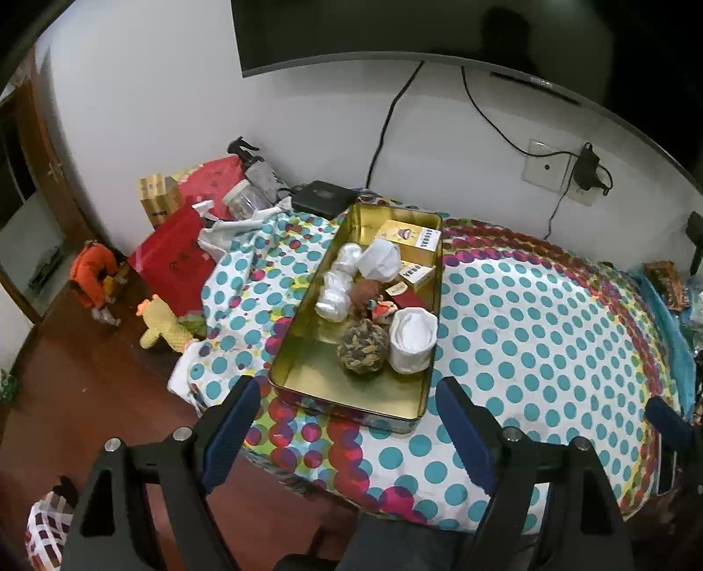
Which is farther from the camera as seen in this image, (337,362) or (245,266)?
(245,266)

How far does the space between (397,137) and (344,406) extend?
0.461 m

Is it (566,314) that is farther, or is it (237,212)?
(237,212)

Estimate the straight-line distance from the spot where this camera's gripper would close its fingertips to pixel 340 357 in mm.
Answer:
154

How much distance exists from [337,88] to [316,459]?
1.897 feet

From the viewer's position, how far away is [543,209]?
0.407 meters

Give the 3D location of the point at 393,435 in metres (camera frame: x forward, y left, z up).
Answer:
(0.254, -0.048, -0.137)

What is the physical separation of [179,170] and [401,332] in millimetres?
844

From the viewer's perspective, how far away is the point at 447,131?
385 millimetres

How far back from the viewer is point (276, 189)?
0.534m

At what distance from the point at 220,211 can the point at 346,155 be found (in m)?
0.292

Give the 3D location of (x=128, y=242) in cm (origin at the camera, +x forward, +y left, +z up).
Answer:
(121.5, 132.9, 37.0)

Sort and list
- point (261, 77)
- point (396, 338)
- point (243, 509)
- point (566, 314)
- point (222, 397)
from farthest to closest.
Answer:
point (243, 509), point (261, 77), point (566, 314), point (222, 397), point (396, 338)

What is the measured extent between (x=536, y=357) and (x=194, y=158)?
2.997ft

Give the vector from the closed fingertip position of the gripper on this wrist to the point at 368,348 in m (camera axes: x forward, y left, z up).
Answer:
(0.134, -0.022, -0.010)

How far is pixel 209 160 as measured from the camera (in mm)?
605

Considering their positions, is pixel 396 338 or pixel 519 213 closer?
pixel 396 338

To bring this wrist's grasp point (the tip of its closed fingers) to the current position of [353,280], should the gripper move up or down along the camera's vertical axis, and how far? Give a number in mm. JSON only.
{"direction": "up", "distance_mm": 64}

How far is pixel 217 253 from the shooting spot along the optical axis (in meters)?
0.460

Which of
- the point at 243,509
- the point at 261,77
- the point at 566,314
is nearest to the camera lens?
the point at 566,314

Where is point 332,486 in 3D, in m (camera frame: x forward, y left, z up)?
(0.223, 0.014, -0.181)

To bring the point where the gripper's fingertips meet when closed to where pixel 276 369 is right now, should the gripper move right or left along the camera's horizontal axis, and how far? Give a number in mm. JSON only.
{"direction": "left", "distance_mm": 72}

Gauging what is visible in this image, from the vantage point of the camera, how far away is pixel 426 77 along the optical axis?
32.0cm

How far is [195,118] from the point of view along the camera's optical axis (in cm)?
50.5

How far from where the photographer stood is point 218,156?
0.585 meters

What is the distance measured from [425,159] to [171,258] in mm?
495

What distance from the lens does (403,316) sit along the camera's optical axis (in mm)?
278
